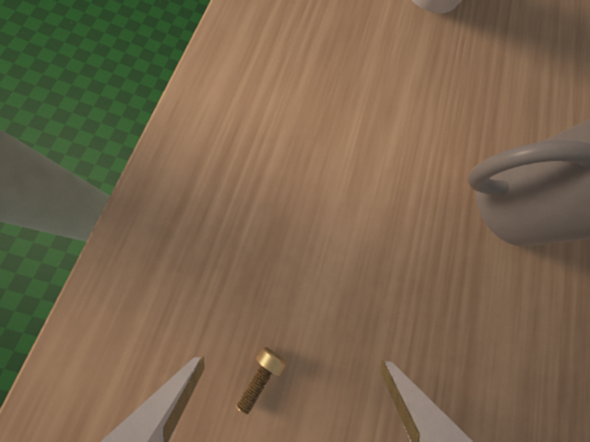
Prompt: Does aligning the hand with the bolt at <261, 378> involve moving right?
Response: no

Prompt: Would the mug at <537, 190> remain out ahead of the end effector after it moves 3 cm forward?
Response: yes

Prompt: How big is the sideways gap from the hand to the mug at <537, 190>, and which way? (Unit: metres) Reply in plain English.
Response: The TCP must translate sideways to align with the mug at <537, 190>, by 0.140 m right.

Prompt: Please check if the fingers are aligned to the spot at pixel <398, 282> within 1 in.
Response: no

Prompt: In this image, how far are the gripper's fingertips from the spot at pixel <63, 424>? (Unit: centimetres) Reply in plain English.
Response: From the end effector fingertips to the spot at pixel <63, 424> it is 12.1 cm.

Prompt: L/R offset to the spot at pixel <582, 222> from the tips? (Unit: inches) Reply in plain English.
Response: The left-right offset of the spot at pixel <582, 222> with respect to the end effector is 6.1 in right.

